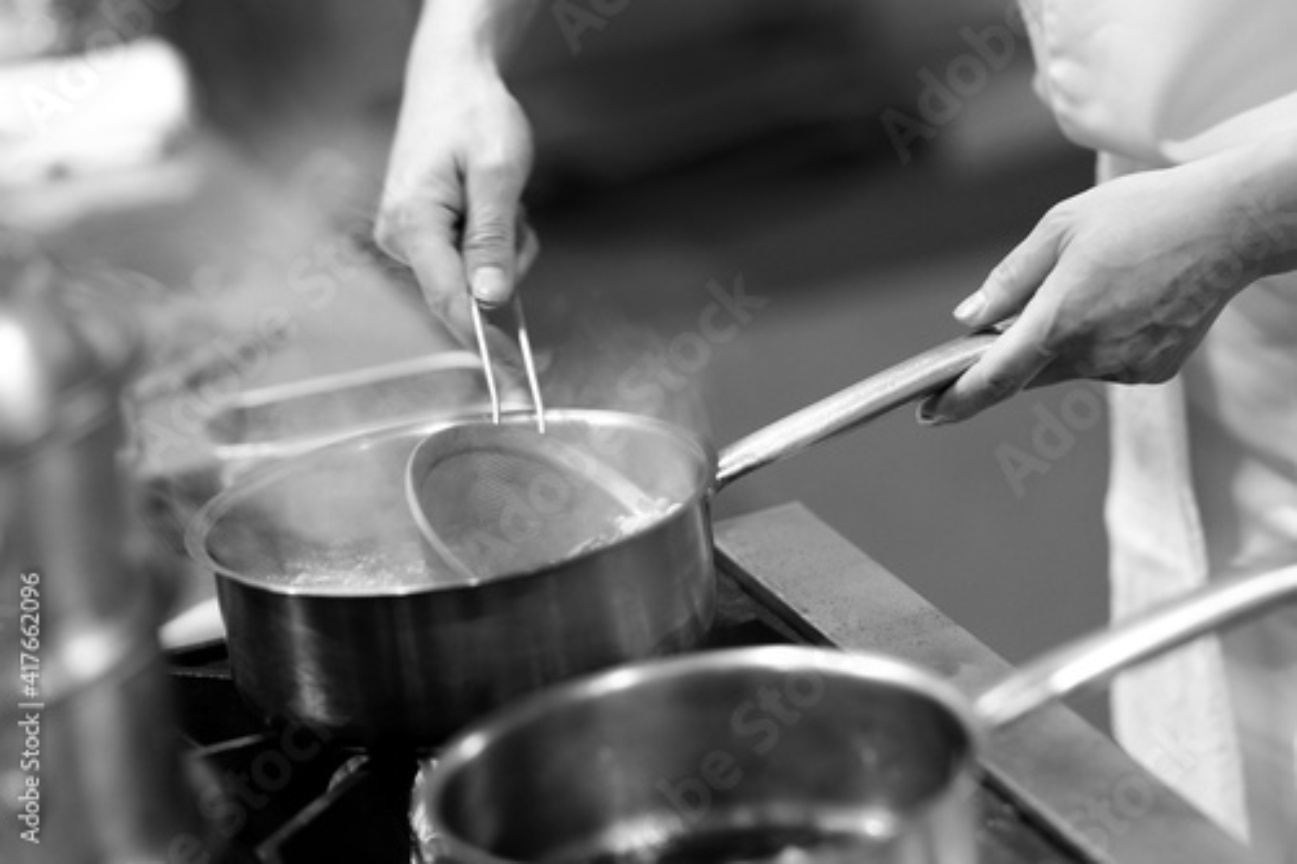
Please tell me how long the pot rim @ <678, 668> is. 7.2 in.
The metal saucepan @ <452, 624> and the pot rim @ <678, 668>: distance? 6.6 in.
